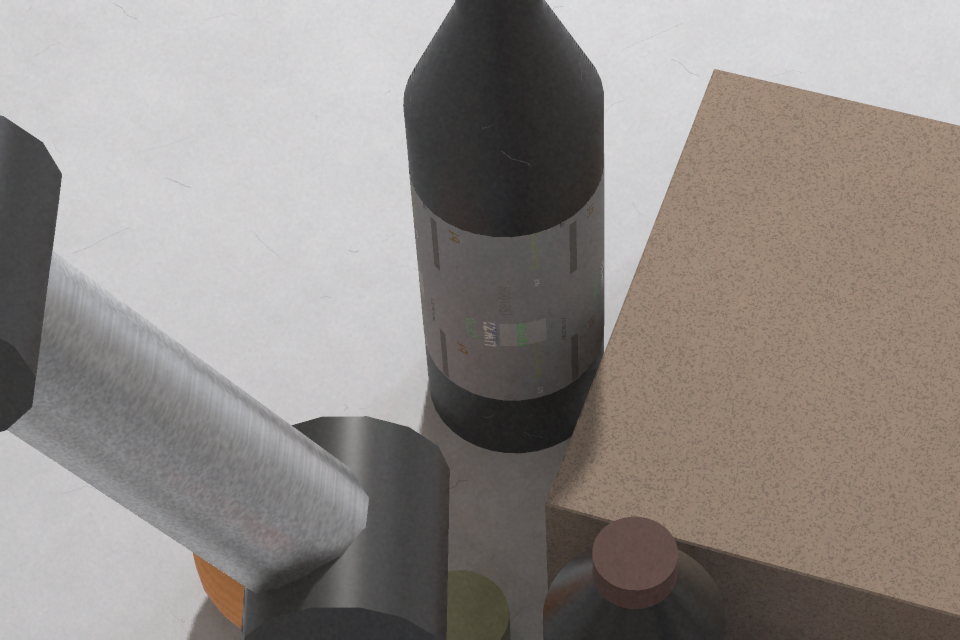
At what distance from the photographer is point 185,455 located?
799 mm

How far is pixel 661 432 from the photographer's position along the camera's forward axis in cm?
104.5

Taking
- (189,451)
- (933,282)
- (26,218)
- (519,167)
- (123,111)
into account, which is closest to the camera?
(26,218)

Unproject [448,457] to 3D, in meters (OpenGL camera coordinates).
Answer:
(-0.013, -0.058, -1.140)

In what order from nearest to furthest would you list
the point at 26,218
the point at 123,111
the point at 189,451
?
the point at 26,218 < the point at 189,451 < the point at 123,111

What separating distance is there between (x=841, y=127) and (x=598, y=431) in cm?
18.5

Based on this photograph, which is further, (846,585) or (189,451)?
(846,585)

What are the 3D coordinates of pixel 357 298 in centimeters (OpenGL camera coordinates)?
(-5.4, 1.0, -119.2)

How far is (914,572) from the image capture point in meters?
1.004

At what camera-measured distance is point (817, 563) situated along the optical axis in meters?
1.008

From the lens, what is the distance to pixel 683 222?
3.628 feet

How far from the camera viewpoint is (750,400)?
41.43 inches

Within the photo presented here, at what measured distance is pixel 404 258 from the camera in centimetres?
120.4

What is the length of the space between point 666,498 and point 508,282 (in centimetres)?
10.4

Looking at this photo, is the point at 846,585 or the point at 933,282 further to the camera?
the point at 933,282

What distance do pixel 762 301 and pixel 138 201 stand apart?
312mm

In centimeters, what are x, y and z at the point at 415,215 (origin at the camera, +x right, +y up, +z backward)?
(-2.5, 4.1, -105.1)

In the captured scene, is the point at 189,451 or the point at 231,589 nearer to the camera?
the point at 189,451

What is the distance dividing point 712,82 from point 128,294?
0.907ft

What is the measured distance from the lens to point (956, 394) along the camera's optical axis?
105.0cm

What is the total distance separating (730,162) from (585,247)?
10.6 cm

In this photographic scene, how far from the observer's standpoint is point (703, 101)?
1.144m

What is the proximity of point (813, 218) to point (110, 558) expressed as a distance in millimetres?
324
